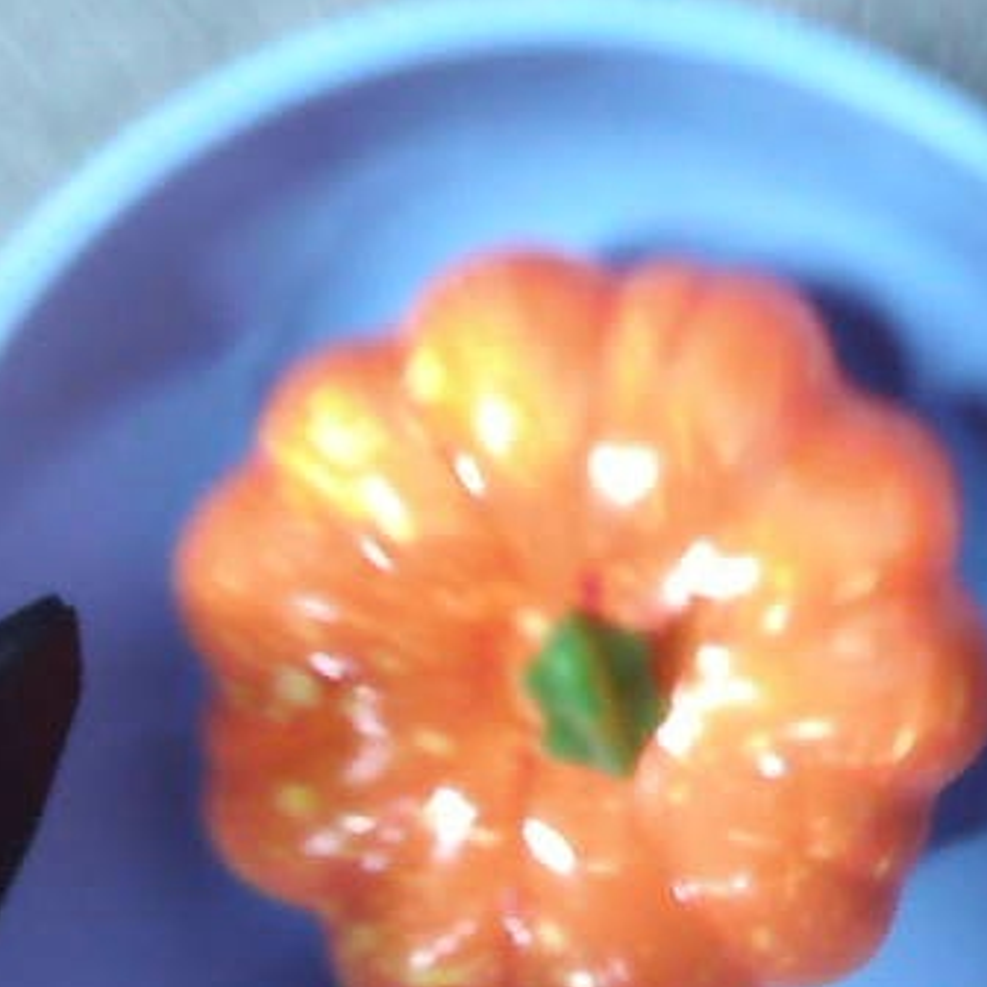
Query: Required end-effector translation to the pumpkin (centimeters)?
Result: right by 0.2 cm; up by 0.5 cm; back by 0.7 cm
